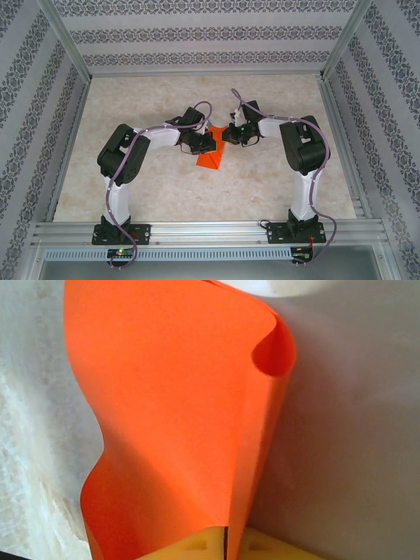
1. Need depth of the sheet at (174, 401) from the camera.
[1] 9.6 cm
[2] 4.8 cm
1
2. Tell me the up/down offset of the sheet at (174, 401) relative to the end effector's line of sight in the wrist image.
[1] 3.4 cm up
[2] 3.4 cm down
1
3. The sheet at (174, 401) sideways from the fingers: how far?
1.5 cm to the left
